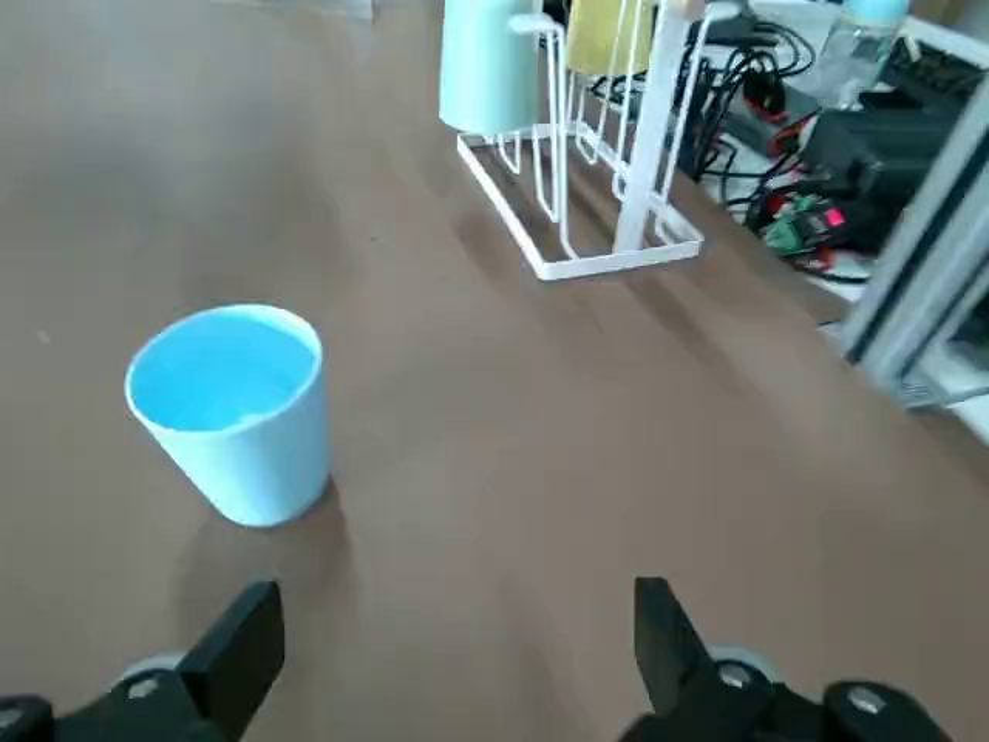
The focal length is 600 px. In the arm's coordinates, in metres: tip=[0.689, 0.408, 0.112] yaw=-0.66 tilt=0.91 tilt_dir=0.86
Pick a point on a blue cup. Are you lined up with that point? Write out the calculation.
Blue cup: pixel (248, 449)
Where the gripper would land if lowered vertically: (460, 710)
Error right in the image ≈ -0.089 m
Error up in the image ≈ 0.078 m
Image right, in the arm's axes = (cos(yaw), sin(yaw)) = (cos(-0.66), sin(-0.66)) = (0.790, -0.613)
Image up, in the arm's axes = (-sin(yaw), cos(yaw)) = (0.613, 0.790)
Move = error right × image right + error up × image up = -0.089 × (0.790, -0.613) + 0.078 × (0.613, 0.790) = (-0.022, 0.116) m
Goal = tip + move = (0.689, 0.408) + (-0.022, 0.116) = (0.667, 0.524) m
Length of the move = √((-0.022)² + 0.116²) = 0.118 m
Lined up (within 0.02 m)? 0.118 ≥ 0.02, so no
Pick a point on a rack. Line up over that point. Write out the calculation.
Rack: pixel (618, 263)
Where the gripper would land if lowered vertically: (460, 710)
Error right in the image ≈ 0.105 m
Error up in the image ≈ 0.295 m
Image right, in the arm's axes = (cos(yaw), sin(yaw)) = (cos(-0.66), sin(-0.66)) = (0.790, -0.613)
Image up, in the arm's axes = (-sin(yaw), cos(yaw)) = (0.613, 0.790)
Move = error right × image right + error up × image up = 0.105 × (0.790, -0.613) + 0.295 × (0.613, 0.790) = (0.264, 0.169) m
Goal = tip + move = (0.689, 0.408) + (0.264, 0.169) = (0.953, 0.577) m
Length of the move = √(0.264² + 0.169²) = 0.313 m
Already lined up (within 0.02 m)? 0.313 ≥ 0.02, so no
